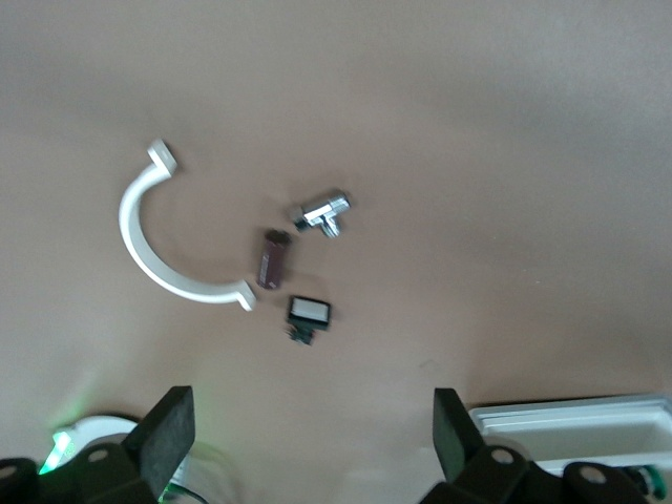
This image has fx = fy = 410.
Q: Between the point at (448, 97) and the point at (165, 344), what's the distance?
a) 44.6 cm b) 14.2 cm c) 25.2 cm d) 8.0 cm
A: a) 44.6 cm
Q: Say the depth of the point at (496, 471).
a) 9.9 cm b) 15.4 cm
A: a) 9.9 cm
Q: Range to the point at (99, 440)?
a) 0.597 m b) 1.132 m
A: a) 0.597 m
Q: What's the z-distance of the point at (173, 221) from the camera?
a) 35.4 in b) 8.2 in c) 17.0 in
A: c) 17.0 in
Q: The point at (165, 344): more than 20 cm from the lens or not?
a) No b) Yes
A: b) Yes
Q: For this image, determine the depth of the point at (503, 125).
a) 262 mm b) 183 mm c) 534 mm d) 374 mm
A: d) 374 mm
